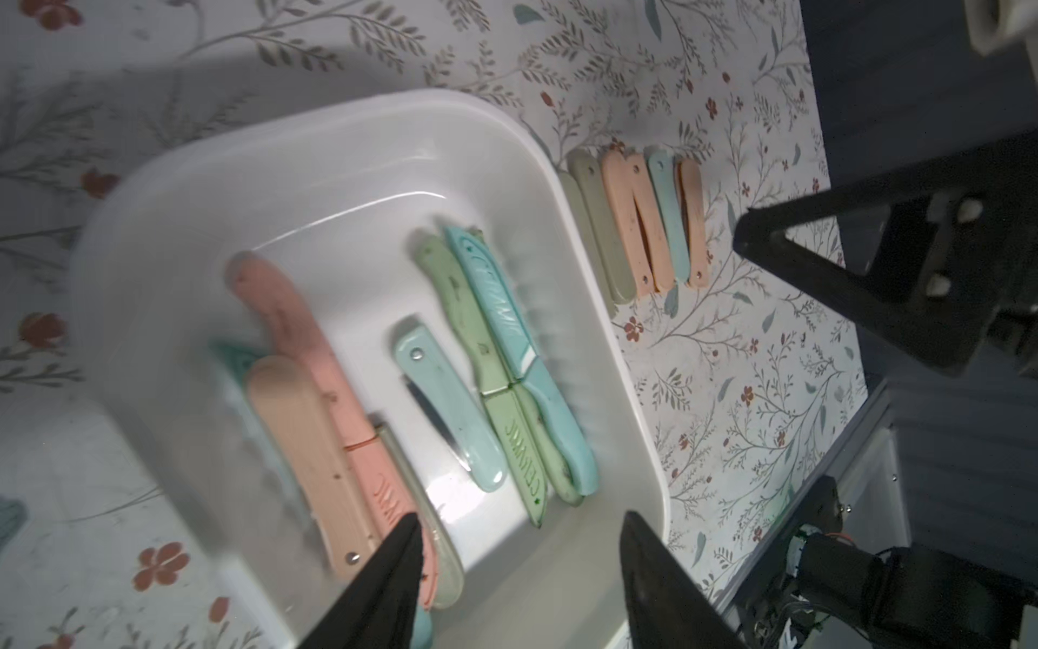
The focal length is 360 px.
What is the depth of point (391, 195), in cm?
18.5
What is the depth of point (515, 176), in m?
0.17
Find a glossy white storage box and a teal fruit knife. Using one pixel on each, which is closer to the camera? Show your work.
Glossy white storage box: pixel (319, 187), depth ≈ 15.1 cm
Teal fruit knife: pixel (527, 370), depth ≈ 20.9 cm
Comparison: 15.1 < 20.9
Closer: glossy white storage box
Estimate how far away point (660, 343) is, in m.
0.29
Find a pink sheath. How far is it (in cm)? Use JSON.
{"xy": [261, 285], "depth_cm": 15.2}
